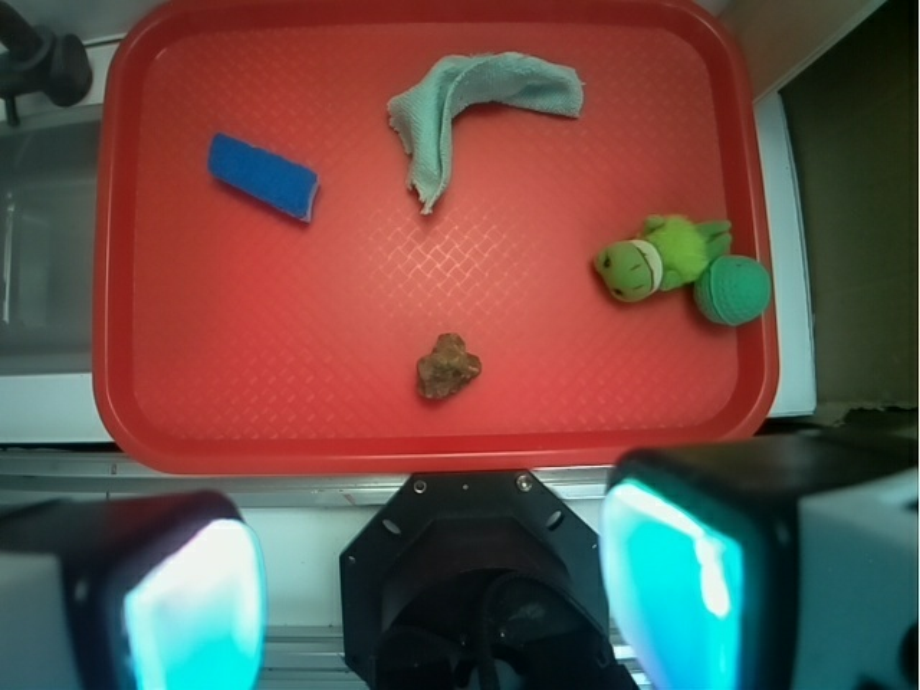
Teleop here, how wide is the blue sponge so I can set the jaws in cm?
2.7 cm
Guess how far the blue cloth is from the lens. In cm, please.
26.9 cm
